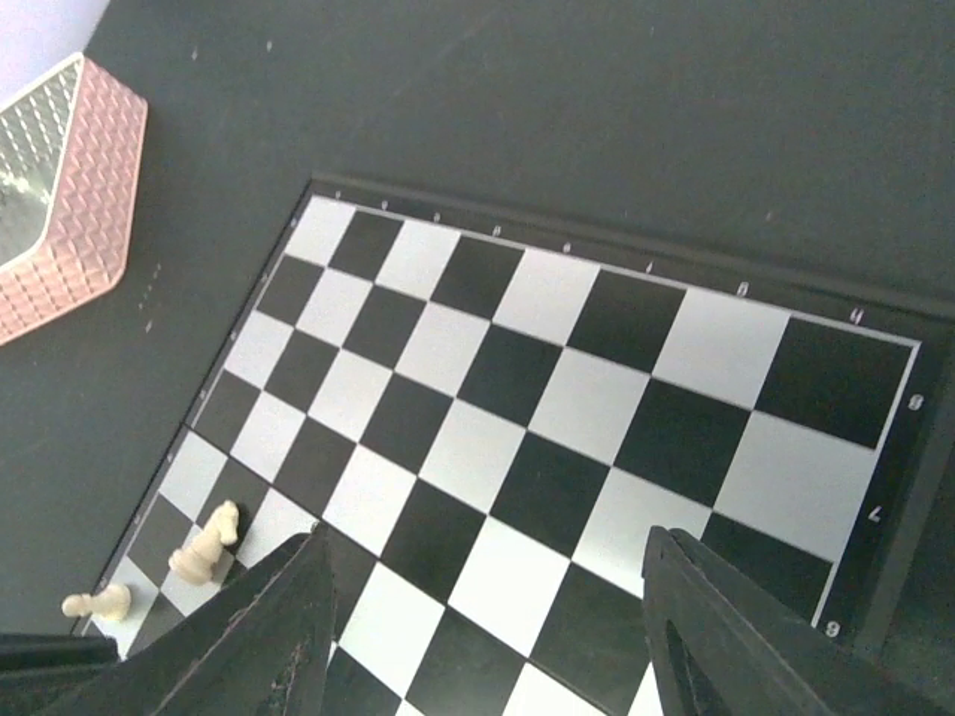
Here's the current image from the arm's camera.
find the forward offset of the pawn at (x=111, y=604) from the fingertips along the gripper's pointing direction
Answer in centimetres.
10.4 centimeters
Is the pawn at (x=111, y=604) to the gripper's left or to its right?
left
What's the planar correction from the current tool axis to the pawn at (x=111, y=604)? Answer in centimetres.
left: 16.0 centimeters, then down: 13.3 centimeters
